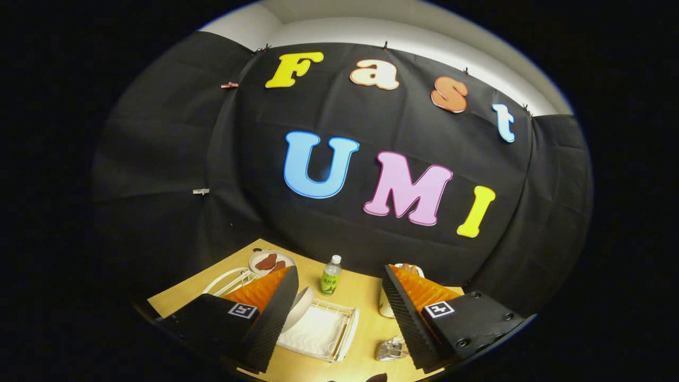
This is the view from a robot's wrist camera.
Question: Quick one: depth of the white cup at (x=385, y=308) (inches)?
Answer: Approximately 18.2 inches

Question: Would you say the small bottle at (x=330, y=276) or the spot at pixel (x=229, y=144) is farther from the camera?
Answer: The spot at pixel (x=229, y=144)

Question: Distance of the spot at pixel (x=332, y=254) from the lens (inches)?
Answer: Approximately 32.2 inches

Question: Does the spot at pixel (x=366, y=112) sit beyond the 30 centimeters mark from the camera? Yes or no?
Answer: Yes

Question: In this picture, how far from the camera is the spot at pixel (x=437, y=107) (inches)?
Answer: Approximately 25.1 inches

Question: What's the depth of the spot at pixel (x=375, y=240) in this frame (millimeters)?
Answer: Approximately 777 millimeters

